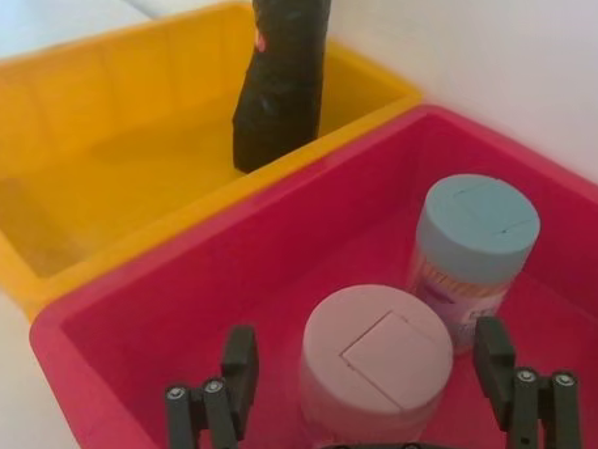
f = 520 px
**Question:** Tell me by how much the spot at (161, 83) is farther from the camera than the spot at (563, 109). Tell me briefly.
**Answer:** 10.9 cm behind.

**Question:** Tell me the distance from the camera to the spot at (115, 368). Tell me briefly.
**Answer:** It's 20.9 cm away.

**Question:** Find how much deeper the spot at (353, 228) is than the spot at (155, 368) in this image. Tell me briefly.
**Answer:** Close to 5.9 cm.

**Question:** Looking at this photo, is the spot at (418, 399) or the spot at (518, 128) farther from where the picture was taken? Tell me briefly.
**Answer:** the spot at (518, 128)

